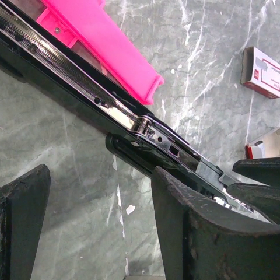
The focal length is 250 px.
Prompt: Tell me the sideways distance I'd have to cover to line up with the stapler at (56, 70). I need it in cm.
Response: 2.4 centimeters left

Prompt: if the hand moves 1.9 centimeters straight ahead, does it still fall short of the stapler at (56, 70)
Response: yep

